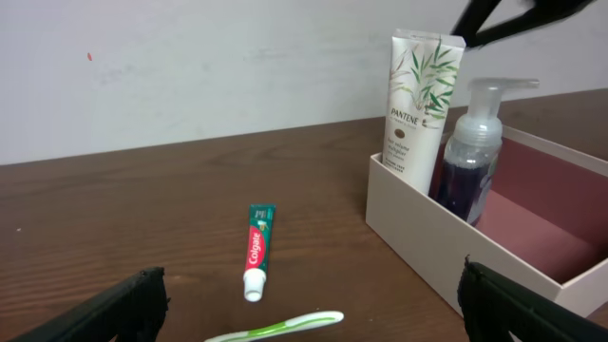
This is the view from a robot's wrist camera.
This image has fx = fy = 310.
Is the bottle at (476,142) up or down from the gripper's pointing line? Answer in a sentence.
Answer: In the end effector's frame, the vertical direction toward the bottle at (476,142) is down.
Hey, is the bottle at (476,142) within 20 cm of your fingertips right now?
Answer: no
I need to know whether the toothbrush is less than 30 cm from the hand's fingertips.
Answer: yes
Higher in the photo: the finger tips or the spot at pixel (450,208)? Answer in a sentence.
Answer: The spot at pixel (450,208) is higher in the photo.
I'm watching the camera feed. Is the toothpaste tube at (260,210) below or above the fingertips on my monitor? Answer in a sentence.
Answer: The toothpaste tube at (260,210) appears above the fingertips in the 2D image.
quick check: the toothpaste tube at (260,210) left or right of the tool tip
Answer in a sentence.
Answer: The toothpaste tube at (260,210) lies to the gripper's left.
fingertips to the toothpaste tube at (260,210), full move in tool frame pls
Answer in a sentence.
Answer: The TCP reaches the toothpaste tube at (260,210) after a tool-frame translation of 5.7 cm left, 14.1 cm down and 25.4 cm forward.
